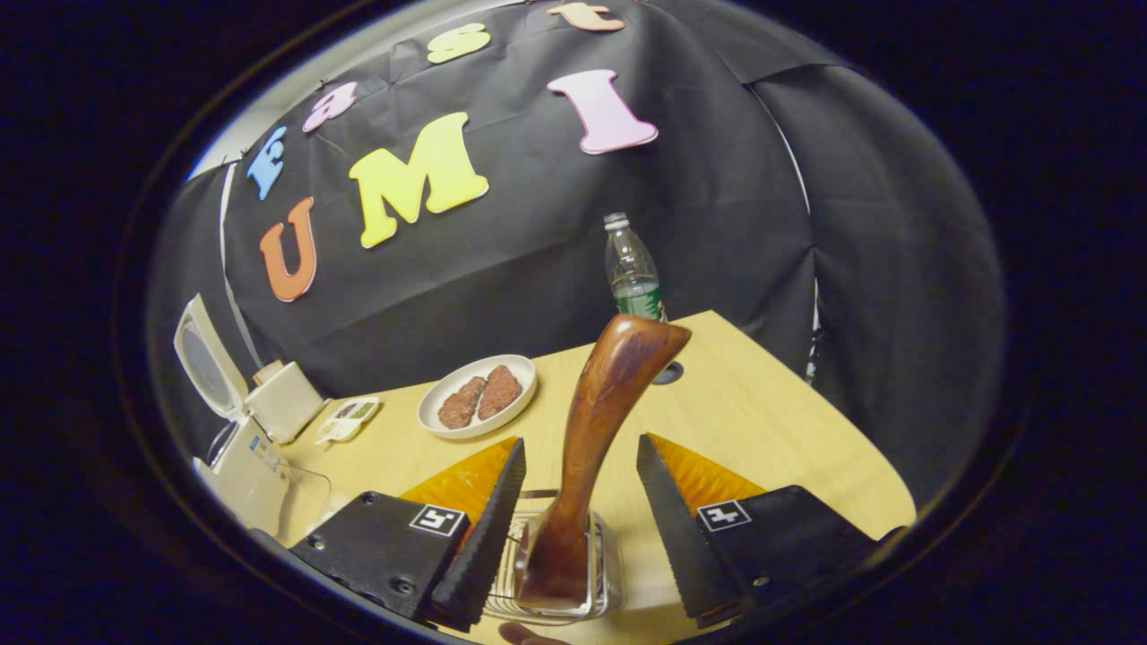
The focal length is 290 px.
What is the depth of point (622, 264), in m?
0.36
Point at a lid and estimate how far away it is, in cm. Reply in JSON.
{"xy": [615, 220], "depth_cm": 33.5}
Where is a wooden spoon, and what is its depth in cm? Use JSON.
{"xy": [639, 346], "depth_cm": 9.2}
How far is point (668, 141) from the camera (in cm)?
48.2
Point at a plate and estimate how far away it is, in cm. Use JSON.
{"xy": [520, 365], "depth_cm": 47.2}
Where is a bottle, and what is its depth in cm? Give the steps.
Pixel: (631, 271)
Endpoints: (607, 276), (653, 264)
Apparent size = √((653 − 607)² + (276 − 264)²) = 48 px
Physical size ≈ 6.3 cm
Depth = focal length × physical size ÷ apparent size = 290 × 6.3 ÷ 48 = 38.1 cm
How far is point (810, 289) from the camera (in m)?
0.58
